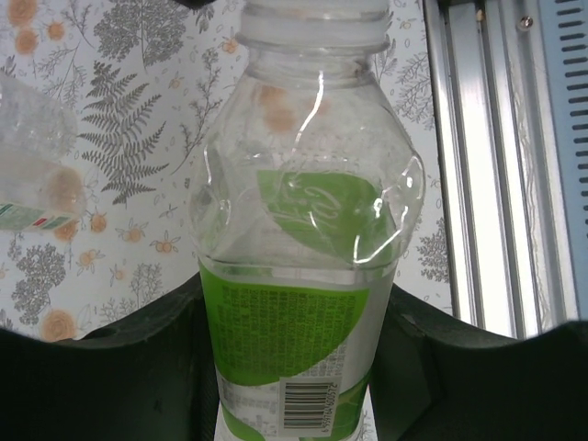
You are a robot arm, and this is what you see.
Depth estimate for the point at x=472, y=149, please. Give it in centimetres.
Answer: 30.5 centimetres.
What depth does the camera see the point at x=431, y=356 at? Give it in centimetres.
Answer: Approximately 6.7 centimetres.
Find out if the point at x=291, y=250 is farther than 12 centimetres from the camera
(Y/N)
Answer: N
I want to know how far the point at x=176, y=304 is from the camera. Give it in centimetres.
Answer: That's 9.2 centimetres.
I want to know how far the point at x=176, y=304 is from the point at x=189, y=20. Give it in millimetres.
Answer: approx 359 millimetres
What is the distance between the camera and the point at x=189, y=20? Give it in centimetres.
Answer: It's about 36.2 centimetres away.
